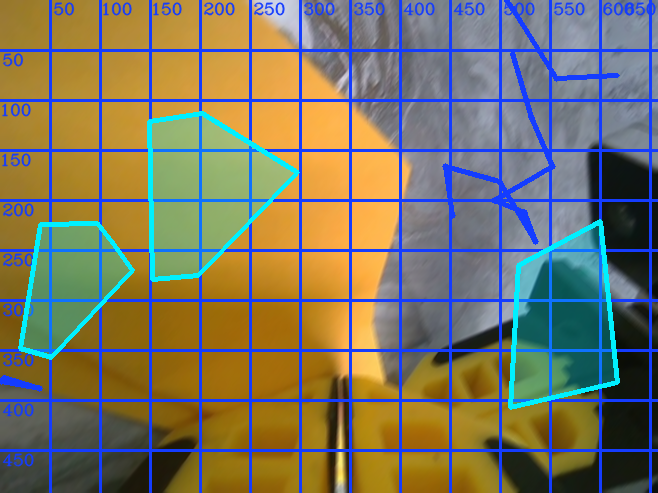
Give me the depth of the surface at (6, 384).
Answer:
approx. 50 millimeters
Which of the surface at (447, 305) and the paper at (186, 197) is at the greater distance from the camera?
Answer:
the surface at (447, 305)
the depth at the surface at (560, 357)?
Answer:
approx. 121 millimeters
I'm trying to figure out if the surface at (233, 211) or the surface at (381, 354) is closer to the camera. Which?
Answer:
the surface at (233, 211)
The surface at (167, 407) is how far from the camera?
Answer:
approx. 66 millimeters
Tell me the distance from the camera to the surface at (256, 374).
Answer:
approx. 77 millimeters
